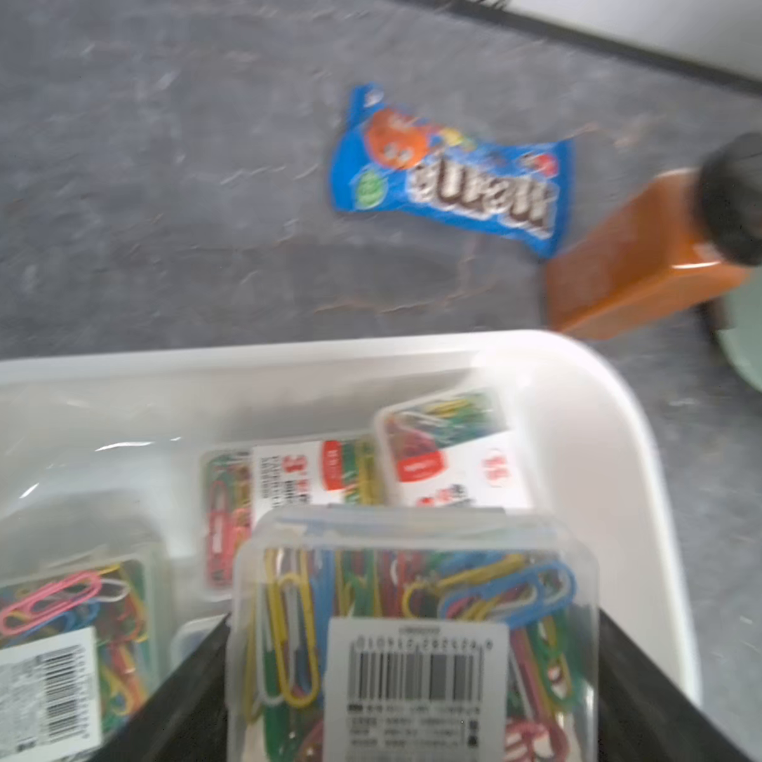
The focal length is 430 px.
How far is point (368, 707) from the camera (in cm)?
7.1
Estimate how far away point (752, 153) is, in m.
0.147
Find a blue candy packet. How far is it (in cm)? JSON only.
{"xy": [408, 165], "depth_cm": 20.6}
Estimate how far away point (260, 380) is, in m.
0.133
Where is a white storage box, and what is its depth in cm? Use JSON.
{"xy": [23, 435], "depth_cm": 12.1}
